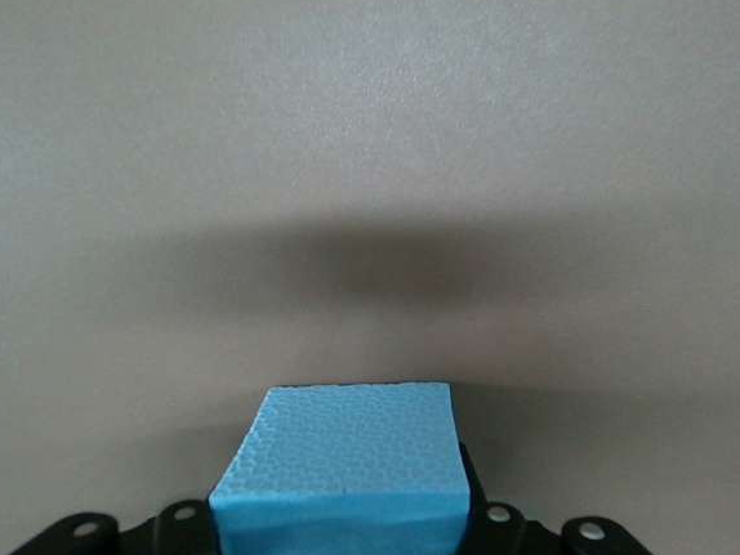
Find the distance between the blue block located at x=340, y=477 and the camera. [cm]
I'd estimate 11.6 cm.
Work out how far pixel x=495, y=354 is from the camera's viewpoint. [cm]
It's about 15.3 cm away.
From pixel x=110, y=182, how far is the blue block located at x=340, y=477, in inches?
About 4.2 in apart.
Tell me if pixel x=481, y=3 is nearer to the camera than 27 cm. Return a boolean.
true
